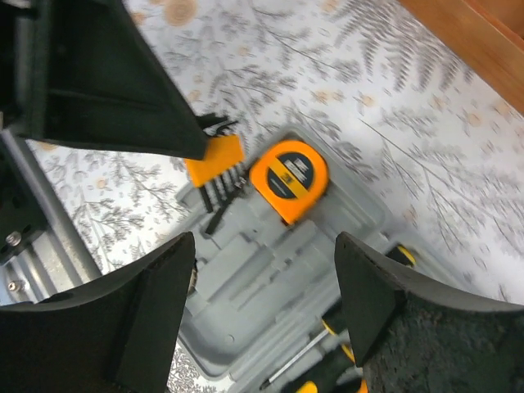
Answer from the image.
Moving the gripper 5cm ahead, are its fingertips left short of the tool case located at x=266, y=286?
Answer: no
the spot where the tape measure located at x=290, y=176 is: what camera-relative move (left/right, up/down, forward/back) gets the tool case located at x=266, y=286 there? Report lengths in centimetres.
Answer: 2.0cm right, then 9.2cm up, then 0.2cm back
